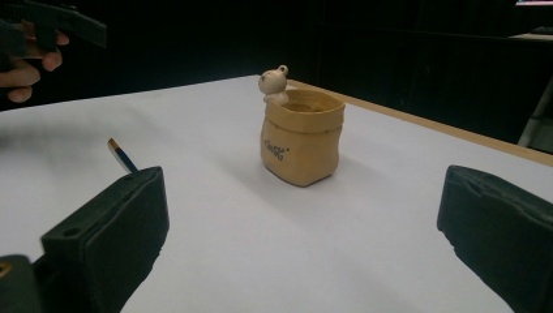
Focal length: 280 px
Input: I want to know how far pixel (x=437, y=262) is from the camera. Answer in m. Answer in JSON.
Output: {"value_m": 0.200}
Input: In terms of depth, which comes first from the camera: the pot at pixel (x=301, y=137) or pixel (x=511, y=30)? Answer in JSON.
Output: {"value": "pot at pixel (x=301, y=137)"}
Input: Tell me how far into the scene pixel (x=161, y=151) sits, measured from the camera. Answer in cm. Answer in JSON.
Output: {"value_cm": 33.3}
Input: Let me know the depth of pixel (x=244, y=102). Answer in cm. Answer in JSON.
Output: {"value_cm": 51.4}
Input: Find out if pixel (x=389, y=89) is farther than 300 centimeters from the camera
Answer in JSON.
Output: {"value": false}
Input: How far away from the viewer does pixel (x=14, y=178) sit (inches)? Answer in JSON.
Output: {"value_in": 10.9}
